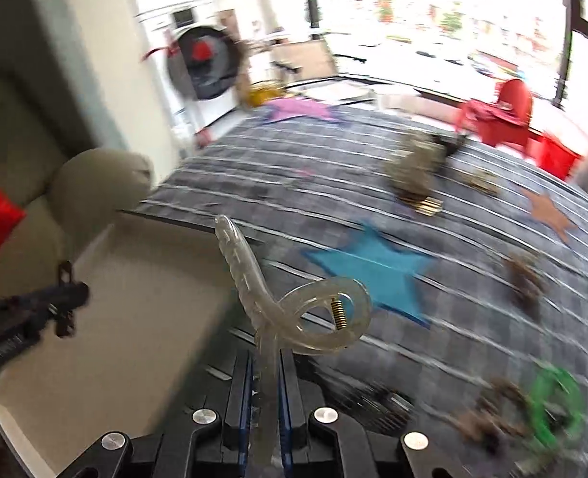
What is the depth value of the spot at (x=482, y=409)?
17 centimetres
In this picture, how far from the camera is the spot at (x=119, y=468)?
4 centimetres
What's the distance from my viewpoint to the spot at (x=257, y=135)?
49 centimetres
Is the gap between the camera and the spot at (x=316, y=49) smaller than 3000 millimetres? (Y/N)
Y
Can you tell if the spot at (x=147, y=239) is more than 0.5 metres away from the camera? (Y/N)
N
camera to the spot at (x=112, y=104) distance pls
82 centimetres
